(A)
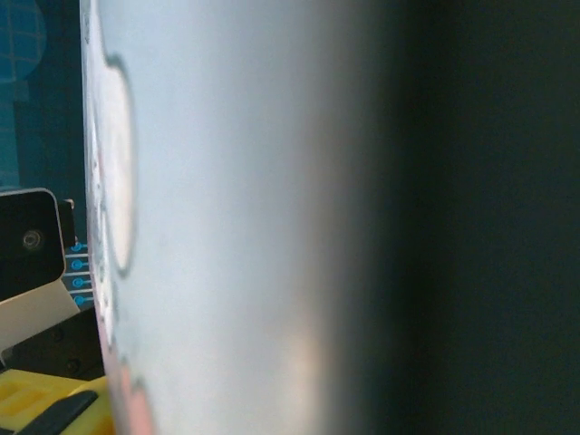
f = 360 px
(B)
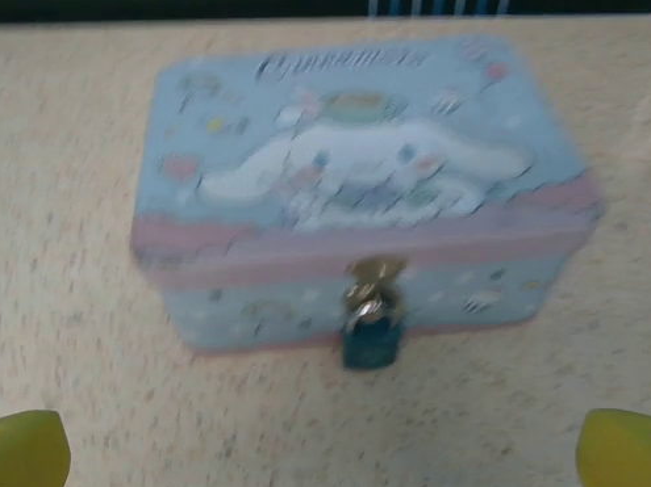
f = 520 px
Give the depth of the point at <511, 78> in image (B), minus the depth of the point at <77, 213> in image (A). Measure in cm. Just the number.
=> -41.5
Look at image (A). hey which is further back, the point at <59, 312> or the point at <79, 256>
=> point at <79, 256>
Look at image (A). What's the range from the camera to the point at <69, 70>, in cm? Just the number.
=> 59.3
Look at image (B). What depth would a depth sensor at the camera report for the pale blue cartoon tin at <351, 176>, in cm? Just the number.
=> 20.0
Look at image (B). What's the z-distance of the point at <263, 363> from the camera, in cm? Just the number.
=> 23.2
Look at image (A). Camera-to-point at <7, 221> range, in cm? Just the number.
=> 13.6
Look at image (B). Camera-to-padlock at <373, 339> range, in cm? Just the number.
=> 21.2
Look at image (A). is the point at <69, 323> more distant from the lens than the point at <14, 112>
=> no
